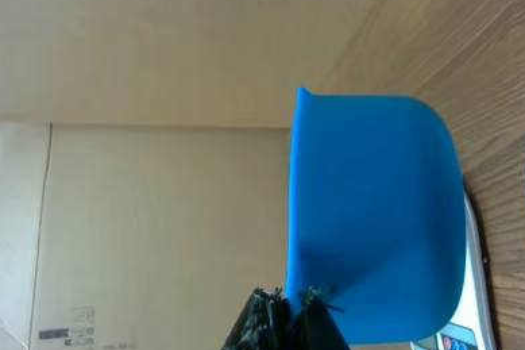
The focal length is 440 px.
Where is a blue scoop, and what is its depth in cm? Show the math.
Position in the image: (377, 212)
Endpoints: (291, 215), (464, 220)
Size in the image = √((464 - 291)² + (220 - 215)²) = 173 px
True size ≈ 4.3 cm
Distance = focal length × true size / size in the image = 440 × 4.3 / 173 = 10.9 cm
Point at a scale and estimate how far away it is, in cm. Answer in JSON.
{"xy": [464, 339], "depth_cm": 41.0}
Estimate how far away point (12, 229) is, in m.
1.029
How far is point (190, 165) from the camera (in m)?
1.162
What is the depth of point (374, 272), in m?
0.102
